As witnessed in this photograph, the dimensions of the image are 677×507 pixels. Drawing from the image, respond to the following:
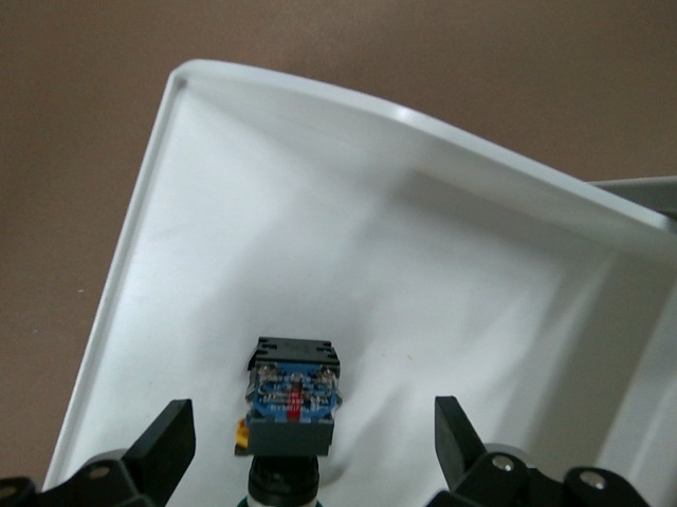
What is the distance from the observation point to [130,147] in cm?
23.6

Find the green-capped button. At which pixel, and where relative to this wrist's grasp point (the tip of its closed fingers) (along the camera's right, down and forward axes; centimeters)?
[293,396], offset (-0.8, -0.4, -0.2)

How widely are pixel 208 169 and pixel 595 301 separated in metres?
0.184

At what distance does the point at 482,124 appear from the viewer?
266 mm

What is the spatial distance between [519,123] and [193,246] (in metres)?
0.222

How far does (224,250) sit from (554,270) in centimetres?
15.3

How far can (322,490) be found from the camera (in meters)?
0.202

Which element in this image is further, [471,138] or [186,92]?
[186,92]

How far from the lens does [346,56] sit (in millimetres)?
247

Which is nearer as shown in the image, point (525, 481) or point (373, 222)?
point (525, 481)

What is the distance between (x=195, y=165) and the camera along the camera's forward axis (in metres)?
0.175

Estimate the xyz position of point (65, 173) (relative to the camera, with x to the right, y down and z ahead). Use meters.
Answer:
(-0.158, -0.047, 0.232)

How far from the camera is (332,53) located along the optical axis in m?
0.246

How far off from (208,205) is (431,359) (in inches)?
4.89

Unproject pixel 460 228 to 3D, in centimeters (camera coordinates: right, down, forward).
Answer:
(5.4, -1.2, 18.5)

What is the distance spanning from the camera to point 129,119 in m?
0.233

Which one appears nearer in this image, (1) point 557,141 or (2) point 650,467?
(2) point 650,467

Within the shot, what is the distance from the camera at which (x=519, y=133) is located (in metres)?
0.272
